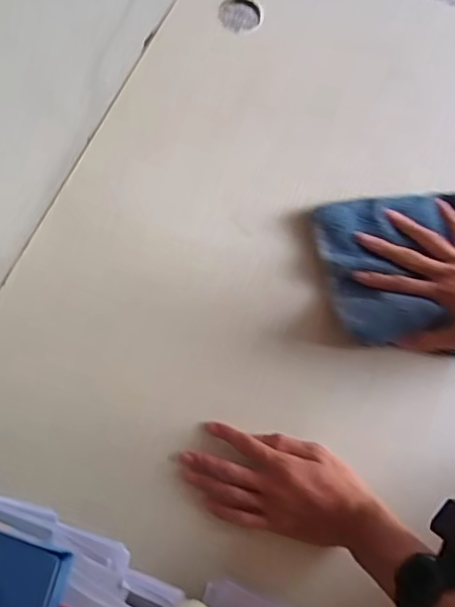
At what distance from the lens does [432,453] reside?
0.609 m

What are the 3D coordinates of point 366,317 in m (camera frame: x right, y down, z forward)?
(0.133, 0.014, 0.568)

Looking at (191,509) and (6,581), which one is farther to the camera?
(191,509)

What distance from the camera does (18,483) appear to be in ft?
1.655

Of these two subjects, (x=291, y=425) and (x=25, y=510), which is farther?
(x=291, y=425)

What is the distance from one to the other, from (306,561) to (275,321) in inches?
9.49

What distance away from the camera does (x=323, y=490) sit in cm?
51.8

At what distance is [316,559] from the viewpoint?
53.9 centimetres

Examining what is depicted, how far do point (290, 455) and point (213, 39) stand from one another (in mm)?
516

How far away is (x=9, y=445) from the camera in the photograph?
0.516 meters

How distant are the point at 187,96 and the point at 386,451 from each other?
0.471 metres

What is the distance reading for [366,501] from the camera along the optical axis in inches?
20.16

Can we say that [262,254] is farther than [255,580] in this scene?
Yes

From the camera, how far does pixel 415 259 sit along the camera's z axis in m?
0.607

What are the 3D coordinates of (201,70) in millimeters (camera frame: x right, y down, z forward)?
(-38, -291, 645)

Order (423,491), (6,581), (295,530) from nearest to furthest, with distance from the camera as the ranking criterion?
(6,581)
(295,530)
(423,491)

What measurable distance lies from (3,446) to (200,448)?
0.675ft

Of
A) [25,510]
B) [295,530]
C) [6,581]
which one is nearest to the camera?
[6,581]

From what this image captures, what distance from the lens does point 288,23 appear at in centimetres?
74.8

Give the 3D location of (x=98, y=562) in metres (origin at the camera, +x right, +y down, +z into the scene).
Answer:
(-0.120, 0.233, 0.458)

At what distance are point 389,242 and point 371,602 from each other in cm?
36.3

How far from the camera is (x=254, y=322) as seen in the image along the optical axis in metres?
0.598

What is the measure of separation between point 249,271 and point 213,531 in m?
0.278
